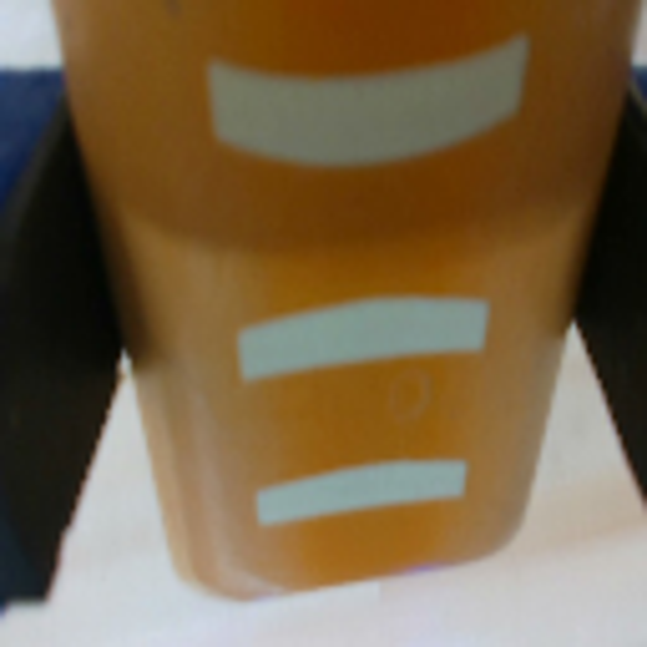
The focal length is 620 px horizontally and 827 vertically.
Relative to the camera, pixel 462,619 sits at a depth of 25.7 cm.
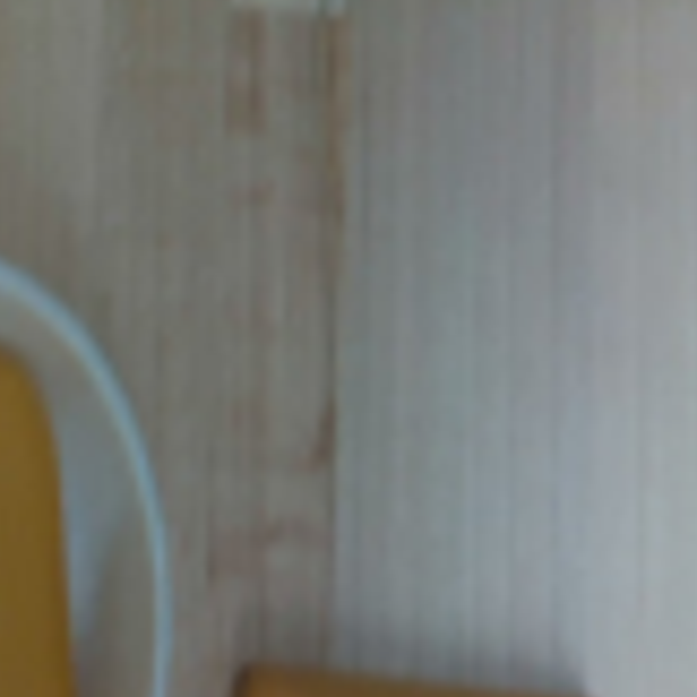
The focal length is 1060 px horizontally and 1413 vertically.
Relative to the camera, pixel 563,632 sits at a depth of 28.2 cm.
